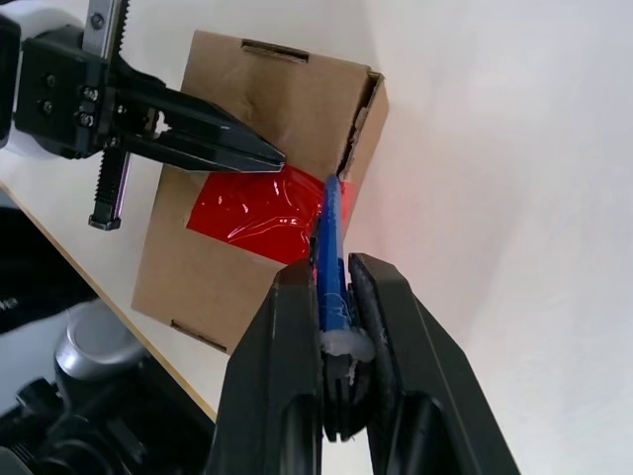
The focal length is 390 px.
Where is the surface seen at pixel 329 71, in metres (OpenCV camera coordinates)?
(0.008, -0.065, 0.153)

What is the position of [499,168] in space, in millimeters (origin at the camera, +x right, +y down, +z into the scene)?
(99, -35, 200)

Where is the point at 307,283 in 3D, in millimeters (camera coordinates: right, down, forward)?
(-1, 9, 77)

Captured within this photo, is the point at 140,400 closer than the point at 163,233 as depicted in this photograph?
No

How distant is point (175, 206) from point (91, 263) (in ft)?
0.548

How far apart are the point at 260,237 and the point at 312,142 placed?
0.044 m

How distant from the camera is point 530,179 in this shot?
196 mm

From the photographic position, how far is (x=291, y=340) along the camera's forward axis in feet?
0.205

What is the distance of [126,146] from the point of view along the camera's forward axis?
6.27 inches

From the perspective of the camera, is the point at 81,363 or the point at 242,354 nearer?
the point at 242,354

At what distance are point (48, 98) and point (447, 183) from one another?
0.601 ft

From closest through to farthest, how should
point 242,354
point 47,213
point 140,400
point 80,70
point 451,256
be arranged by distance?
point 242,354 < point 80,70 < point 451,256 < point 47,213 < point 140,400

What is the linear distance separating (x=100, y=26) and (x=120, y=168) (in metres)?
0.056

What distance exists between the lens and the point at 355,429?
0.064 meters

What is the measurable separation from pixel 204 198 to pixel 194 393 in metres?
0.155

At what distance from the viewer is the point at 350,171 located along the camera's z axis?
0.540 feet

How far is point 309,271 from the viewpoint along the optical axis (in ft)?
0.270

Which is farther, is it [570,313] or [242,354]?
[570,313]

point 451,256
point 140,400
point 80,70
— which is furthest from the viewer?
point 140,400

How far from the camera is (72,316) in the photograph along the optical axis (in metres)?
0.439

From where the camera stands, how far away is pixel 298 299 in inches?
2.82

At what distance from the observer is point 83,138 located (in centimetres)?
14.7

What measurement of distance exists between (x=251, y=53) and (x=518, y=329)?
18.6 centimetres
